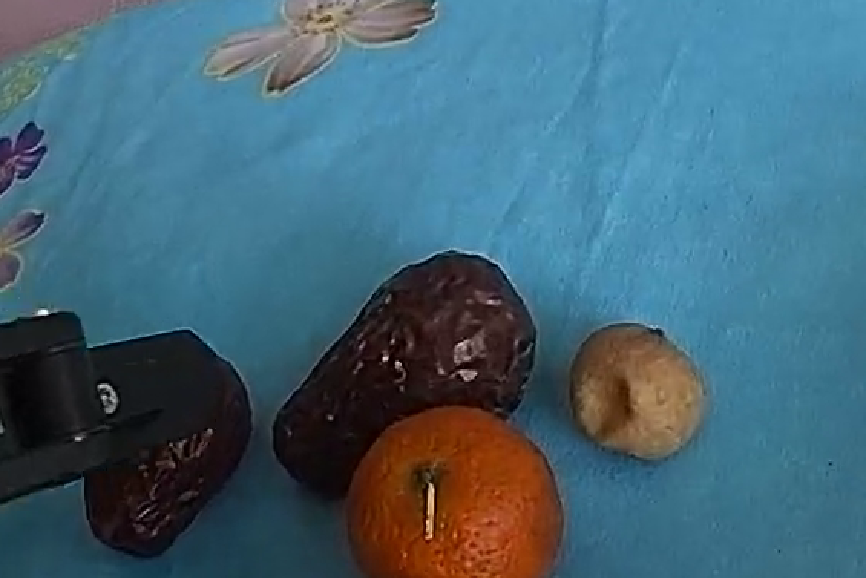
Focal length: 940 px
[request] 6 cm of clearance, enough for the small tan fruit seen at (x=638, y=390)? Reply YES or NO.
[reply] YES
[request] Is it the small tan fruit seen at (x=638, y=390) or the blue cloth seen at (x=854, y=166) that's closer to the camera?
[reply] The small tan fruit
